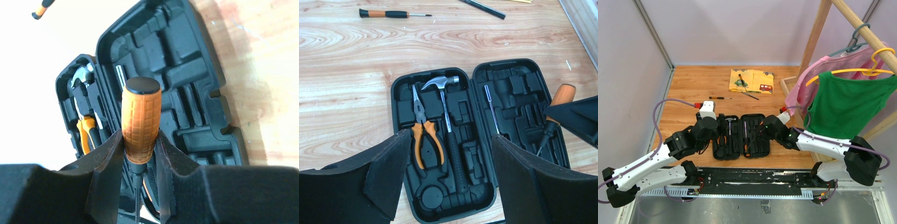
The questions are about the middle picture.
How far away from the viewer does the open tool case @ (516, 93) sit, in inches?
14.0
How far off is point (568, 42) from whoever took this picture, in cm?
43.3
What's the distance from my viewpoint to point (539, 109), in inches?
14.1
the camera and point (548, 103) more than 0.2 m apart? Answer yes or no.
Yes
